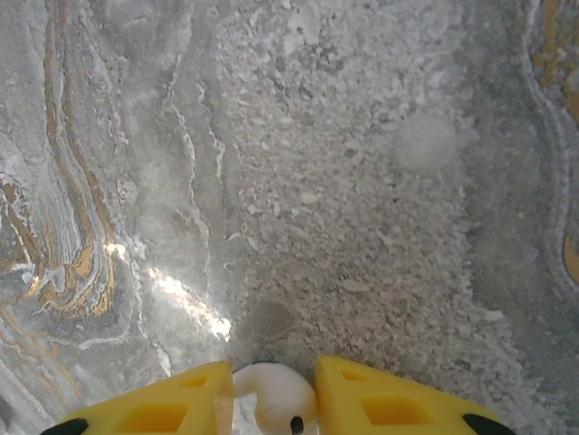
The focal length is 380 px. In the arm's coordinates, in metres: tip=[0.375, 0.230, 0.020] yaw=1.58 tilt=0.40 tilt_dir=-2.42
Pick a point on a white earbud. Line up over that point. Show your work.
White earbud: at (286, 413)
Spot straight below the gripper: (274, 376)
Error right in the picture ≈ 0.005 m
Error up in the picture ≈ -0.005 m
Picture right, in the arm's axes = (cos(yaw), sin(yaw)) = (cos(1.58), sin(1.58)) = (-0.009, 1.000)
Picture up, in the arm's axes = (-sin(yaw), cos(yaw)) = (-1.000, -0.009)
Move = error right × picture right + error up × picture up = 0.005 × (-0.009, 1.000) + (-0.005) × (-1.000, -0.009) = (0.005, 0.005) m
Goal = tip + move = (0.375, 0.230) + (0.005, 0.005) = (0.380, 0.235) m
Length of the move = √(0.005² + 0.005²) = 0.007 m
Already lined up (within 0.02 m)? 0.007 < 0.02, so yes
